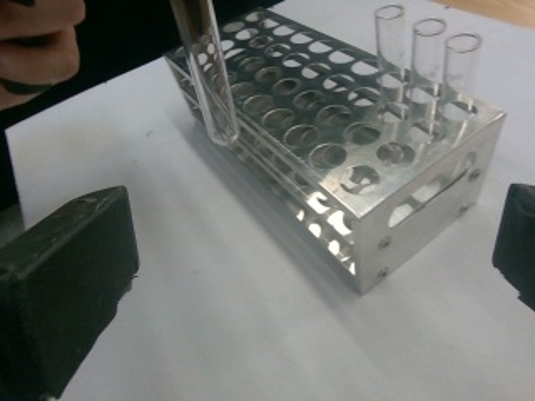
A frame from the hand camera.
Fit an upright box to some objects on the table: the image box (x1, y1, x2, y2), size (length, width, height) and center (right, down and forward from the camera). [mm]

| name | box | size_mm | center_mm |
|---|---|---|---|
| metal test tube rack | [221, 8, 505, 294] | [228, 100, 74] | [27, -55, 263] |

